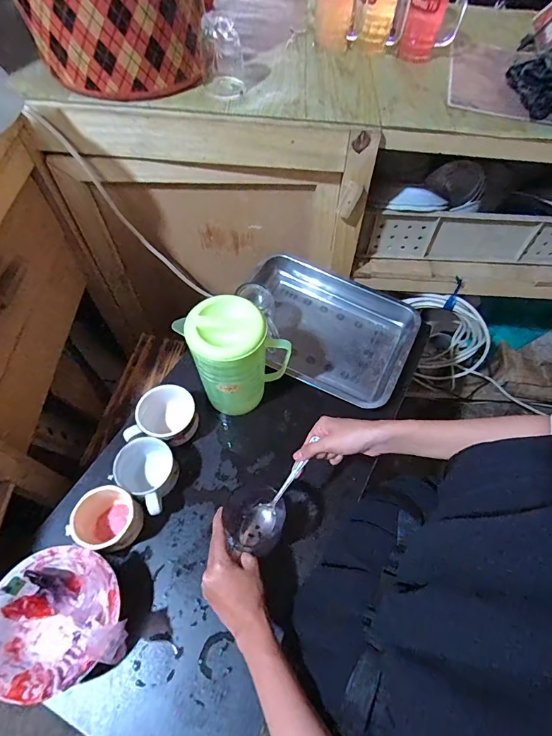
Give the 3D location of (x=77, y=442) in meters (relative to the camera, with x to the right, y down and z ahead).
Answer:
(-0.426, 0.159, 0.911)

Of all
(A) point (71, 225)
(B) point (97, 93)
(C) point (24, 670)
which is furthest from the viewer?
(A) point (71, 225)

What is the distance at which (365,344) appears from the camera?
0.784 metres

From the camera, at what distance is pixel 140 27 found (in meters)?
0.585

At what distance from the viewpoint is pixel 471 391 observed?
140.7 centimetres

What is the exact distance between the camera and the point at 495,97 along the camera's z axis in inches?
29.14

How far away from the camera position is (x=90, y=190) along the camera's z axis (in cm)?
77.8

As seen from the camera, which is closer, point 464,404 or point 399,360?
point 399,360

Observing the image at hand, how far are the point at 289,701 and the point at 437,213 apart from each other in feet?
2.881

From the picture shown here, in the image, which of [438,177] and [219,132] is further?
[438,177]

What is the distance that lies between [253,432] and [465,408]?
1.145m

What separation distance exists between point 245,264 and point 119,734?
2.666ft

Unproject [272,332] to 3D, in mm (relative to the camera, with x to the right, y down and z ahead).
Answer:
(-3, -63, 698)

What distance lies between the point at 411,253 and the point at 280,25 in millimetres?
556

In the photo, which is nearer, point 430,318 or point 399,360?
point 399,360

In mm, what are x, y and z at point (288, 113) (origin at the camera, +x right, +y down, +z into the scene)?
(24, -423, 653)

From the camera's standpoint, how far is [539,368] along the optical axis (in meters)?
1.397

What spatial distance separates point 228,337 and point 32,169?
0.509 meters

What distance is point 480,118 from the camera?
69.7 cm

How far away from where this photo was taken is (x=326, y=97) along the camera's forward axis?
679 mm

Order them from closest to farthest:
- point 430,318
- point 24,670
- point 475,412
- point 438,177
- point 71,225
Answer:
point 24,670
point 71,225
point 438,177
point 430,318
point 475,412

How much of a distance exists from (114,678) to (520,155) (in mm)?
1031

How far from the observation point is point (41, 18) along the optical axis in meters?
0.590
